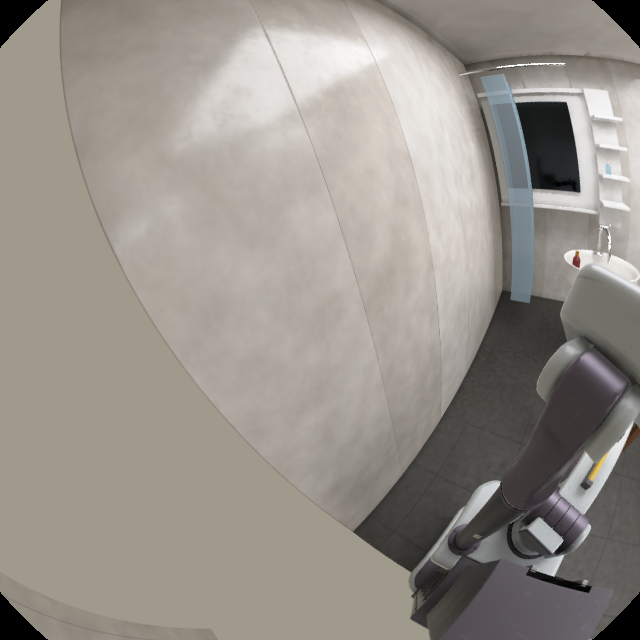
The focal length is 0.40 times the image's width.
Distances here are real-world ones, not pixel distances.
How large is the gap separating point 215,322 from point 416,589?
1.369 m

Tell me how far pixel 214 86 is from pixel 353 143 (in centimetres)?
41.9

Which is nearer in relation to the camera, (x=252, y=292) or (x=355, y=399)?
(x=252, y=292)

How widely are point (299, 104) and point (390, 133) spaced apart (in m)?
0.403

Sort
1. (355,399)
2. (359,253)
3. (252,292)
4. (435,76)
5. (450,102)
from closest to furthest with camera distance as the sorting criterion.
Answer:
(252,292) < (359,253) < (355,399) < (435,76) < (450,102)

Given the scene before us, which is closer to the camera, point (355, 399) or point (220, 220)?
point (220, 220)

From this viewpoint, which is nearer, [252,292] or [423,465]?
[252,292]

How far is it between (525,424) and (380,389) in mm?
1342

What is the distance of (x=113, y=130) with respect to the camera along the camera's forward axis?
0.804 feet

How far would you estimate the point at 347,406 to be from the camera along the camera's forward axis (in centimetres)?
80.2

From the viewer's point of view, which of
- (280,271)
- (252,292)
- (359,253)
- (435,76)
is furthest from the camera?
(435,76)

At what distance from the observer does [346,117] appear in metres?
0.569

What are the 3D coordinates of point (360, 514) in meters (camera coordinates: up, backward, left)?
(-1.108, -1.134, -0.231)

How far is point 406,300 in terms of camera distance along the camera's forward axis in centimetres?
92.2

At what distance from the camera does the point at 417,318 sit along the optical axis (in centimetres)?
101.2

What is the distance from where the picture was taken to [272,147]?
1.511 feet

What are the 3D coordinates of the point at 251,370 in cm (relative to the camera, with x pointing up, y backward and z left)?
(-11.2, -54.2, 15.2)

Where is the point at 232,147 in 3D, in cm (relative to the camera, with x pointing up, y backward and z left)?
(34.6, -40.6, 17.6)

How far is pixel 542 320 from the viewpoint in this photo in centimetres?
191.0

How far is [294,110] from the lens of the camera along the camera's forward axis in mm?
466

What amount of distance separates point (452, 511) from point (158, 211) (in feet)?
5.970

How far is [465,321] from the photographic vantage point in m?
1.535

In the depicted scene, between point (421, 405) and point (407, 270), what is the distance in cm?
78.9
